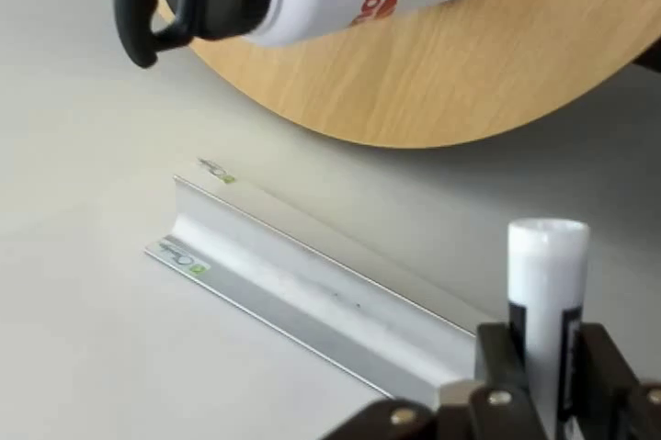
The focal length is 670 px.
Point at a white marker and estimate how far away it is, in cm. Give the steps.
Pixel: (547, 241)
Opposite edges: (511, 331), (575, 336)
Size in the image = sqrt((575 - 511)**2 + (336 - 331)**2) = 64 px
Actual size ~ 1.5 cm
Depth = focal length * actual size / size in the image = 670 * 1.5 / 64 = 15.7 cm
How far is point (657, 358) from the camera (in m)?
0.50
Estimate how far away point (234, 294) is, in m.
0.46
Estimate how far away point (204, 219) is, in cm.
48.7
